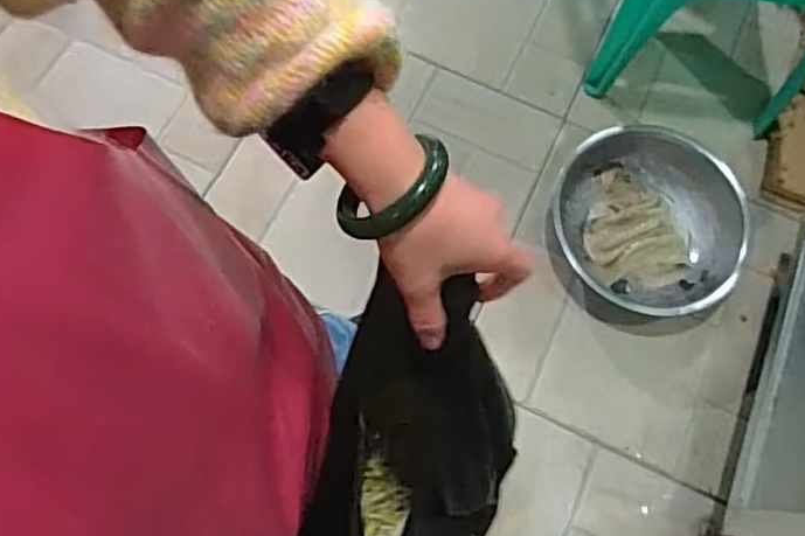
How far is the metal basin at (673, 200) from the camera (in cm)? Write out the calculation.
Edges: (548, 224), (751, 224)
Real span ≈ 40.2 cm
Apparent span = 751 − 548 = 203 px
Focal length ≈ 710 px
Depth = focal length × real span / apparent span = 710 × 40.2 / 203 = 140.6 cm
